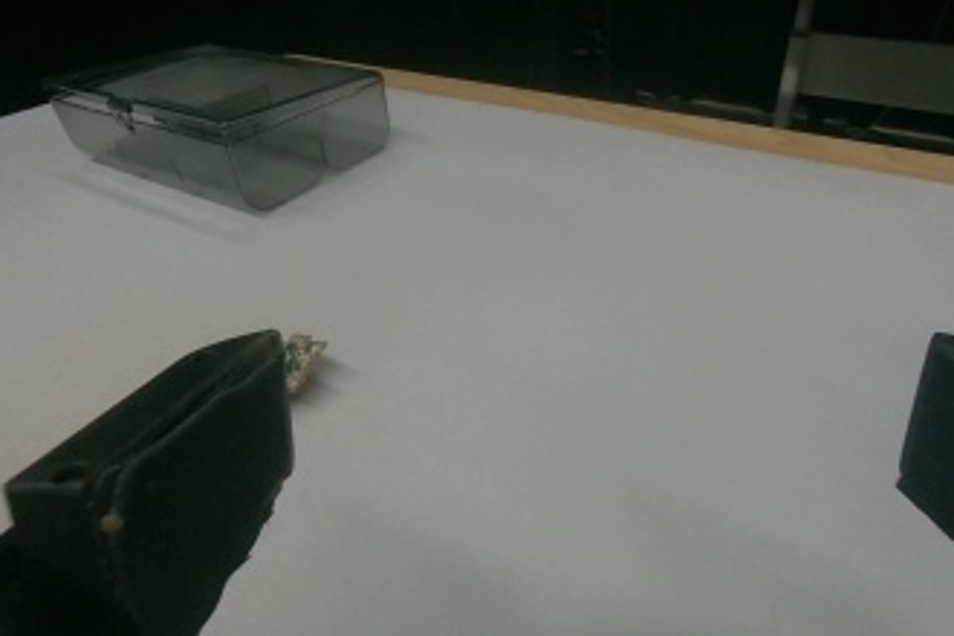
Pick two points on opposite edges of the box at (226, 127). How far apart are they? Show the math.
Actual span ≈ 20.8 cm
Opposite edges: (53, 101), (376, 150)
Apparent span = √((376 − 53)² + (150 − 101)²) = 327 px
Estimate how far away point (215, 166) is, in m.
0.344
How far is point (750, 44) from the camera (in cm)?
197.8
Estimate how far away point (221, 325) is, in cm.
27.6
